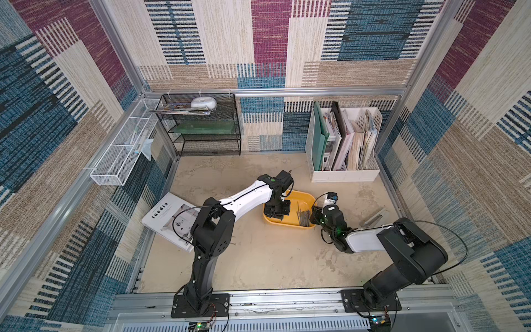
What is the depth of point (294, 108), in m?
1.055
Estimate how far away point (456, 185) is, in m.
0.738
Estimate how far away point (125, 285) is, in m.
0.829
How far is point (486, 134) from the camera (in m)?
0.632
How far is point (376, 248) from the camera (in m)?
0.570
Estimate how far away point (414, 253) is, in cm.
47.3
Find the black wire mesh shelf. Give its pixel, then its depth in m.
(199, 124), 1.096 m
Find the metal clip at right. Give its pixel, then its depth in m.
(382, 216), 0.941 m
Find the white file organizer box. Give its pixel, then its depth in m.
(342, 144), 0.902 m
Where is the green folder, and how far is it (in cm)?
(321, 133), 86.8 cm
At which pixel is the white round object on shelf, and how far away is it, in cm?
(203, 102), 91.0 cm
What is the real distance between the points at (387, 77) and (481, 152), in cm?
47.3
